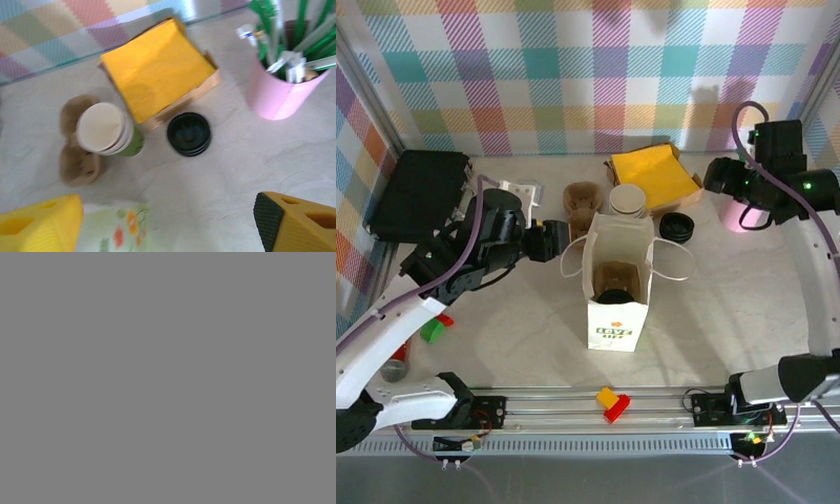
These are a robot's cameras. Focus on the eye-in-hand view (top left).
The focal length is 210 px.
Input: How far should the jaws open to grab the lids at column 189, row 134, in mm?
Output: It's about 87 millimeters across.
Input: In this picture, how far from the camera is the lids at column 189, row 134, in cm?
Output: I'd say 42.9 centimeters.
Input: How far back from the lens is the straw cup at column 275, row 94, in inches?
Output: Depth: 12.7 inches.
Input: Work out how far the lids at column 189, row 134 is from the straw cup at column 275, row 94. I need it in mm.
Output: Best guess: 177 millimeters.
